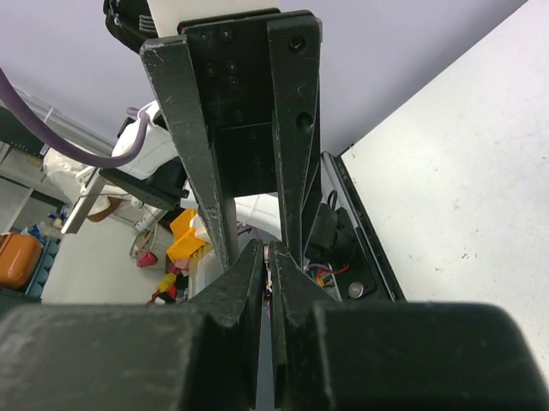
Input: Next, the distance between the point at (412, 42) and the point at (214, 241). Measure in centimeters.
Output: 68.9
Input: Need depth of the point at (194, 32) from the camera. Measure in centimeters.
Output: 14.1
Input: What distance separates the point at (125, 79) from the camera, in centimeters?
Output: 62.9
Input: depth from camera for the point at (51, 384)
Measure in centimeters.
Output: 2.9
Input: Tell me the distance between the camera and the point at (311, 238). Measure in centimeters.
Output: 55.1
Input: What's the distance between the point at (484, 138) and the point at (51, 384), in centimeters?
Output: 64.4
